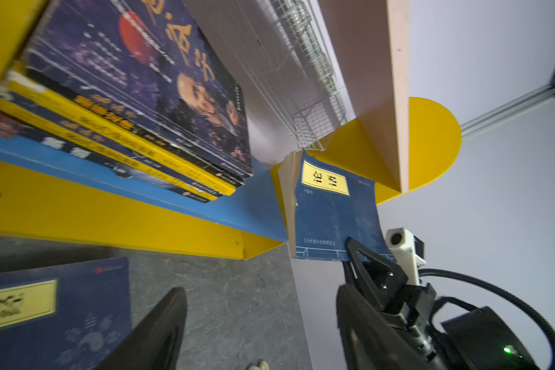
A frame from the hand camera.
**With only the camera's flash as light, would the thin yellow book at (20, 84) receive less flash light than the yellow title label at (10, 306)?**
no

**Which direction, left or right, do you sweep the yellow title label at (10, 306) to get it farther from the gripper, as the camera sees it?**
left

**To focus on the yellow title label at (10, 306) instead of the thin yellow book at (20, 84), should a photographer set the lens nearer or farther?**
farther

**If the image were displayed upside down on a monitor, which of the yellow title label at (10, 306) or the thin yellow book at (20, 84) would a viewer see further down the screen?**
the thin yellow book

